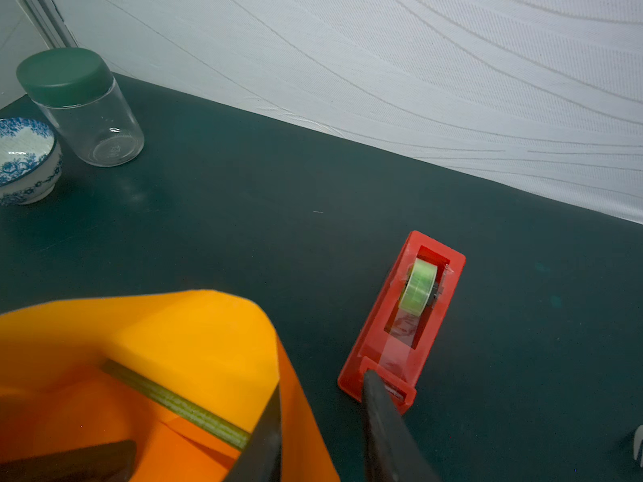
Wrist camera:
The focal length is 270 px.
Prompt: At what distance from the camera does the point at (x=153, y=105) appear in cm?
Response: about 46.0 centimetres

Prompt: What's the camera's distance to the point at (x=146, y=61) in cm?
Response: about 48.0 centimetres

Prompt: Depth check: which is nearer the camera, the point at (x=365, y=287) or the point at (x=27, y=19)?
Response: the point at (x=365, y=287)

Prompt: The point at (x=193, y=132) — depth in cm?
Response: about 43.1 centimetres

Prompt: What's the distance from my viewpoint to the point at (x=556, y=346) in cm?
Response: about 28.9 centimetres

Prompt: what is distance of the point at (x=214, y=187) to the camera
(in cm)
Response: about 37.6 centimetres

